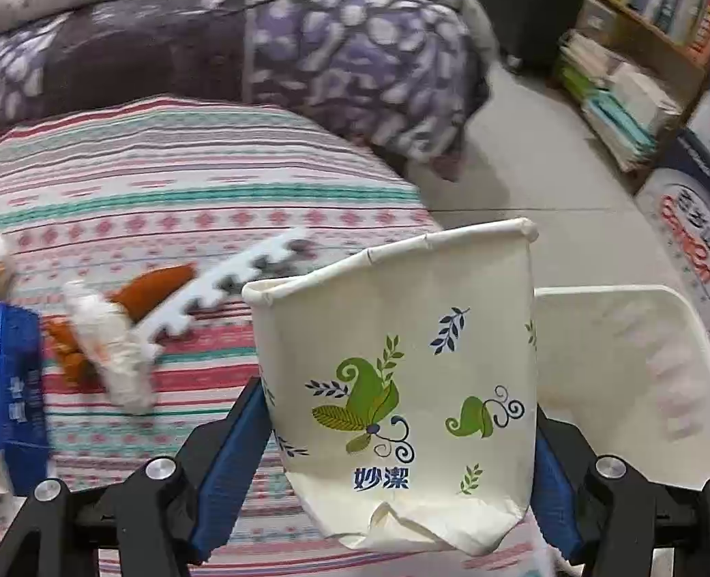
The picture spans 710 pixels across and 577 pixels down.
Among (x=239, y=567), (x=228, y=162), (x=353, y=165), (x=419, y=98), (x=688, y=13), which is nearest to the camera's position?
(x=239, y=567)

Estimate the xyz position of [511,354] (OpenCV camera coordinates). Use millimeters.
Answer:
(36, 15, 92)

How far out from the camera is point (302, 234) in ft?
0.971

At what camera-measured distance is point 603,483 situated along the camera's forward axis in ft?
0.214

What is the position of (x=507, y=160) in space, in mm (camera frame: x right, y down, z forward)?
(324, -275, 832)

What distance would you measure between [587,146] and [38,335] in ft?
3.748

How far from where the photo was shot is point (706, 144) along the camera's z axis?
1.899 ft

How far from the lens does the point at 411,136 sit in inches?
17.96

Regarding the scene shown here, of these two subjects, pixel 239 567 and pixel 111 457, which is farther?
pixel 111 457

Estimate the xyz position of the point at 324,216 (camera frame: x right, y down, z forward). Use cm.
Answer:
(-2.4, -5.6, 32.7)

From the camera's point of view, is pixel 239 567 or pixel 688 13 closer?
pixel 239 567

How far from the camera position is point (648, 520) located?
0.173 feet

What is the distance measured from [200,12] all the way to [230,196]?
0.257 meters

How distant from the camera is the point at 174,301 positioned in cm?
25.7

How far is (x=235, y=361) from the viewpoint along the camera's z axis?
0.828 feet

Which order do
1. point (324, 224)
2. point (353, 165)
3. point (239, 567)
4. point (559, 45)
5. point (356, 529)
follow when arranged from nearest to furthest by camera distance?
point (356, 529) → point (239, 567) → point (324, 224) → point (353, 165) → point (559, 45)

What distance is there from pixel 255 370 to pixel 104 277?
0.454 feet

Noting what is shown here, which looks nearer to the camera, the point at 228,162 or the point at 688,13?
the point at 228,162

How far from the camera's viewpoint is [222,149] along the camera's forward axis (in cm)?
36.1

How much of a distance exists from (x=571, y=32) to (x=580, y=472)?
126.1 cm

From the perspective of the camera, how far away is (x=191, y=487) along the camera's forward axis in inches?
2.89

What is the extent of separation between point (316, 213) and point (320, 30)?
239mm

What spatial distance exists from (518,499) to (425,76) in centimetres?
45.1
